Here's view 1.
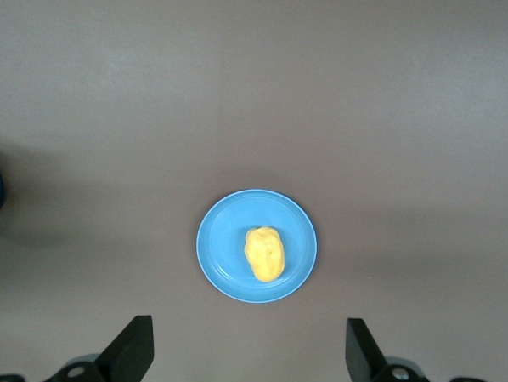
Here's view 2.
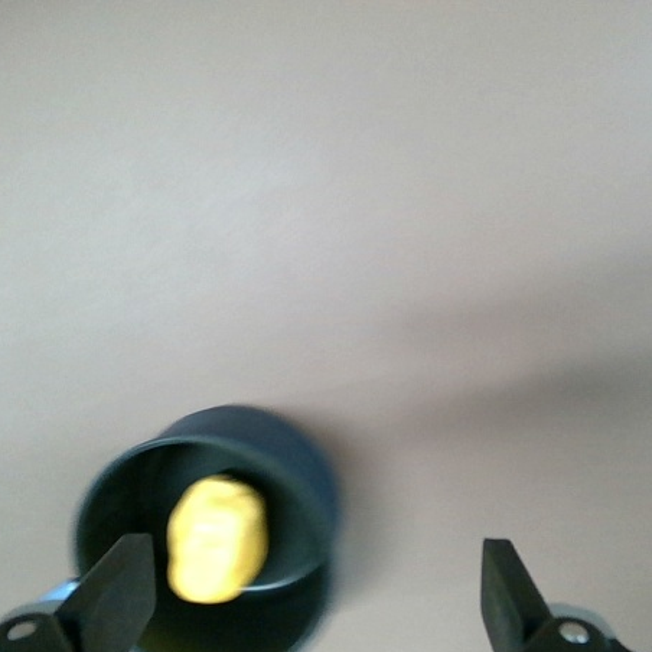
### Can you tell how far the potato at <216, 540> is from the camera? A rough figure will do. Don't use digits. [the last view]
thirty-five centimetres

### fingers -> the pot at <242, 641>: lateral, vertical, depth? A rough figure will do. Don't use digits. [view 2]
seven centimetres left / seventeen centimetres down / twenty centimetres forward

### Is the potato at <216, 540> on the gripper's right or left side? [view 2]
left

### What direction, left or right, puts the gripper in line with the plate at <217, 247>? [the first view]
left

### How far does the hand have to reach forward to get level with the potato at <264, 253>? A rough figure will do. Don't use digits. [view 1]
thirty-four centimetres

